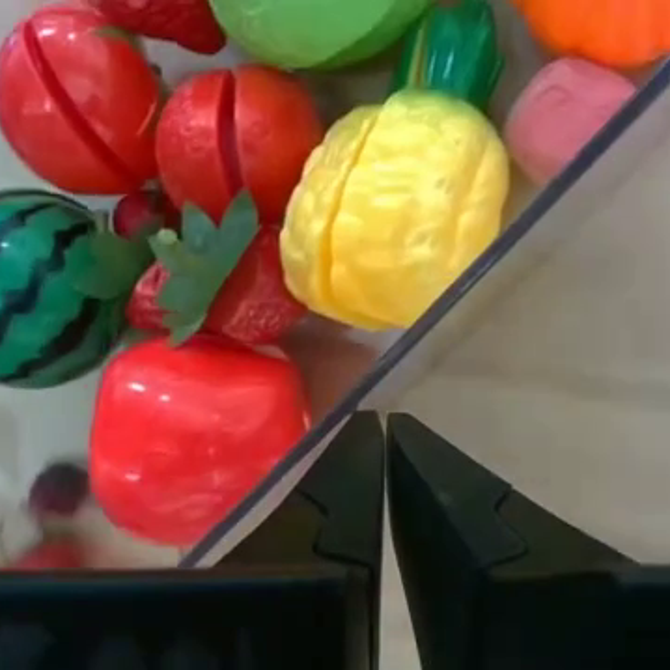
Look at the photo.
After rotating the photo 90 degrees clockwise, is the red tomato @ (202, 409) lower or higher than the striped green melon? Lower
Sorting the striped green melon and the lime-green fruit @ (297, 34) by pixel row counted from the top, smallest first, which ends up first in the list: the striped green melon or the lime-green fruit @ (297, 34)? The lime-green fruit
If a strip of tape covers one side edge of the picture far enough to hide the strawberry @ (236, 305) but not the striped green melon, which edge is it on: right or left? Right
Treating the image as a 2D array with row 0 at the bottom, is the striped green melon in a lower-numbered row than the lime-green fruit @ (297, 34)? Yes
